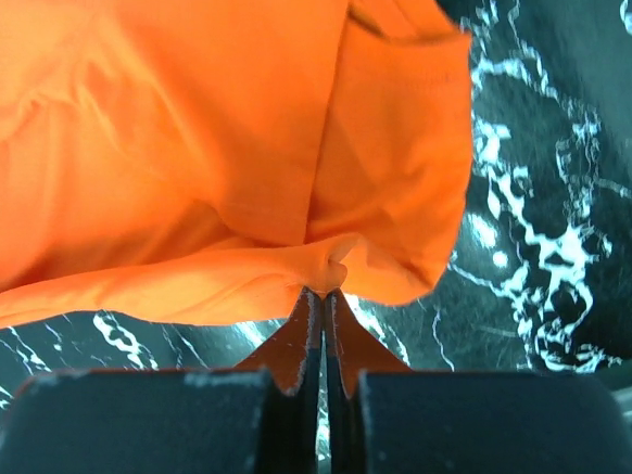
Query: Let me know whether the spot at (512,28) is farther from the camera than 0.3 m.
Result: no
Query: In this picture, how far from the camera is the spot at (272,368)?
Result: 0.08 m
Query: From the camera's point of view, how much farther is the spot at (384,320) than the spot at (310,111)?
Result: 0.05 m
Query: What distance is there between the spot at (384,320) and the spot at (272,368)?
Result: 0.22 m
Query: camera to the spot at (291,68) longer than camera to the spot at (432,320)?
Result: no
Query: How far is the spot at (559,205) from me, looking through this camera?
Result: 0.24 m
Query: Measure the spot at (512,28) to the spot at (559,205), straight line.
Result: 0.10 m
